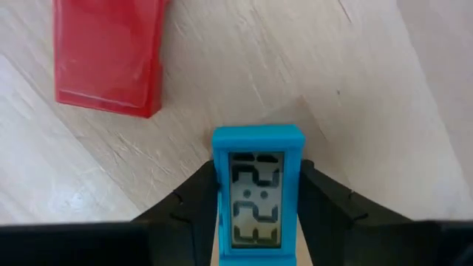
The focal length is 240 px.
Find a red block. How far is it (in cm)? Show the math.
Pixel: (107, 29)
Endpoints: (55, 58), (158, 58)
Size in the image = 158 - 55 = 103 px
Actual size ≈ 3.5 cm
Distance = focal length · actual size / size in the image = 240 · 3.5 / 103 = 8.2 cm
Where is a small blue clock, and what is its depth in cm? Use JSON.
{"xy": [256, 150], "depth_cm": 8.9}
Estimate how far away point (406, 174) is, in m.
0.11
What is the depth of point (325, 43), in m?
0.09
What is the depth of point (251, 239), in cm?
10.1
